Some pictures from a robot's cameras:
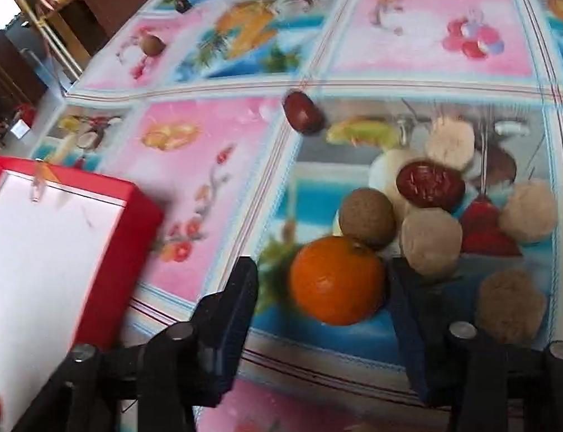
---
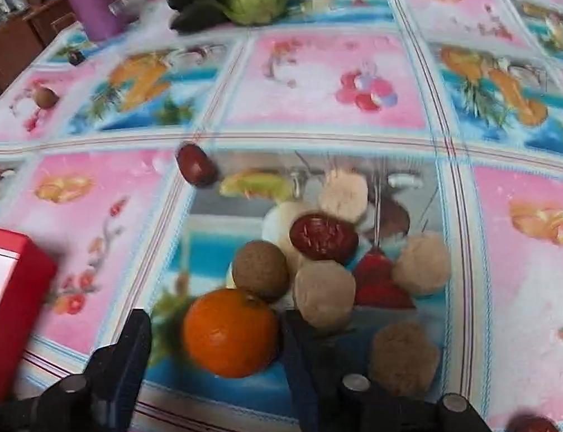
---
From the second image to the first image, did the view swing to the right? no
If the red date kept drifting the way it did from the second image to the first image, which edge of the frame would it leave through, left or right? right
